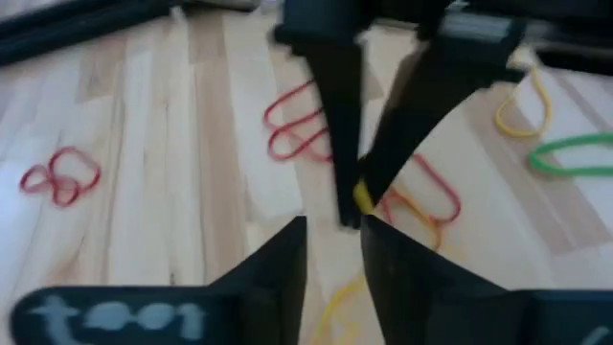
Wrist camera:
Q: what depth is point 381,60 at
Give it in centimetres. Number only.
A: 28.4
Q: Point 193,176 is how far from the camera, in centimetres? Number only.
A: 25.9
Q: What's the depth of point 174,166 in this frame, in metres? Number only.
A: 0.269
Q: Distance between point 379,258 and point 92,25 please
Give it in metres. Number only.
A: 0.462
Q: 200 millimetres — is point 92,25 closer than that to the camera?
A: no
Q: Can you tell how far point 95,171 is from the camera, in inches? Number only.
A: 11.1
